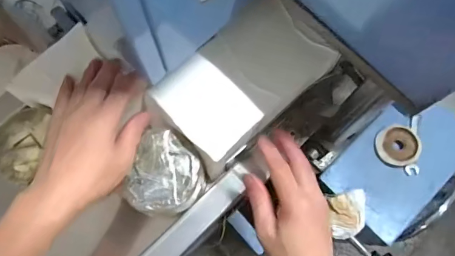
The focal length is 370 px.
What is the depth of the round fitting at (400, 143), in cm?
65.4
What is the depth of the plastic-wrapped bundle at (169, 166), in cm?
42.8
